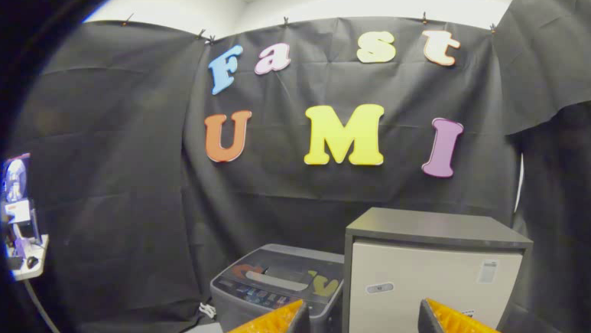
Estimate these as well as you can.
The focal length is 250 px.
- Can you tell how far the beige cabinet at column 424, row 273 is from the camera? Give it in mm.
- Close to 374 millimeters.
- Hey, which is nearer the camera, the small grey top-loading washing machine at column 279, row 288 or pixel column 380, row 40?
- Closer: the small grey top-loading washing machine at column 279, row 288
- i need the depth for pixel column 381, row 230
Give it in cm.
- Roughly 43.5 centimeters from the viewpoint.
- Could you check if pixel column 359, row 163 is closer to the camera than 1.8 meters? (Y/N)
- Y
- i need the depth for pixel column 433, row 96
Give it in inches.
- 36.2 inches, roughly.
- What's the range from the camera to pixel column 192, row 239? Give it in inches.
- It's roughly 54.8 inches from the lens.
